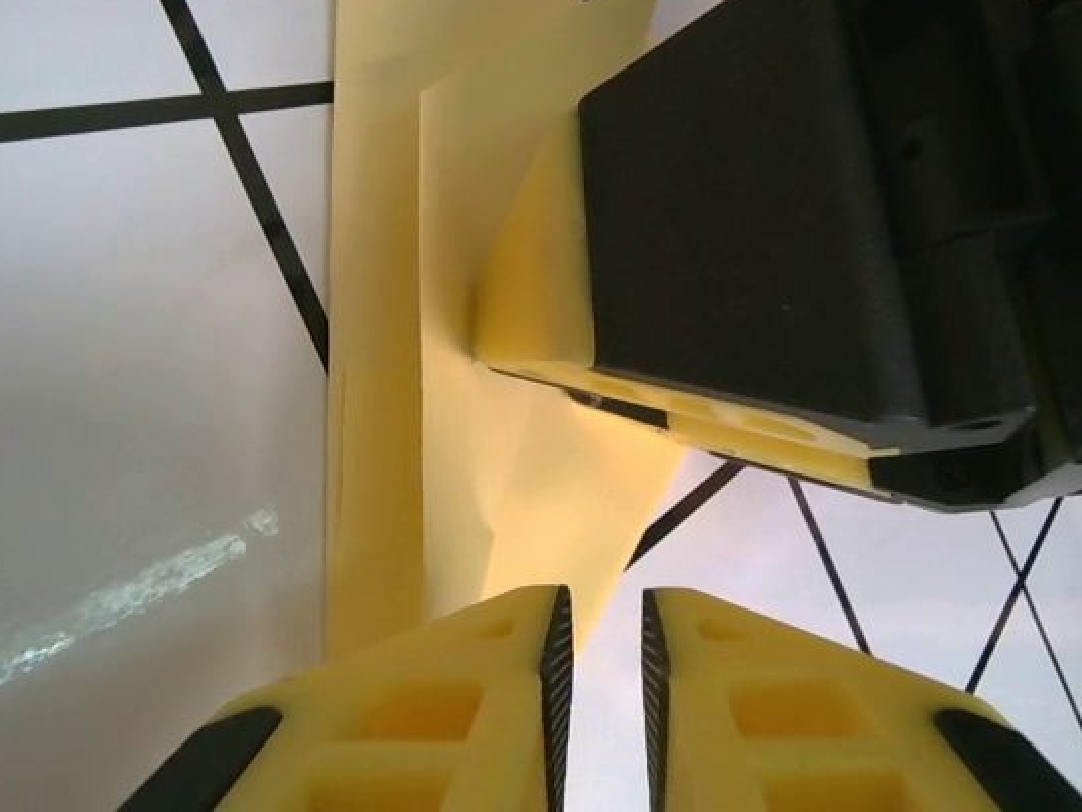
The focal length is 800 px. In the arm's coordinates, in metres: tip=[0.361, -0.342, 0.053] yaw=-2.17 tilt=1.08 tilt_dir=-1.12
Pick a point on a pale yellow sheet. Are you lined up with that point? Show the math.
Pale yellow sheet: pixel (476, 488)
Where the gripper would land if lowered straight down: (417, 635)
Offset right in the picture ≈ 0.009 m
Offset up in the picture ≈ 0.024 m
Picture right, in the arm's axes = (cos(yaw), sin(yaw)) = (cos(-2.17), sin(-2.17)) = (-0.564, -0.826)
Picture up, in the arm's axes = (-sin(yaw), cos(yaw)) = (0.826, -0.564)
Move = offset right × picture right + offset up × picture up = 0.009 × (-0.564, -0.826) + 0.024 × (0.826, -0.564) = (0.015, -0.021) m
Target = tip + move = (0.361, -0.342) + (0.015, -0.021) = (0.376, -0.363) m
Distance to move = √(0.015² + (-0.021)²) = 0.026 m
Lined up (within 0.02 m)? 0.026 ≥ 0.02, so no
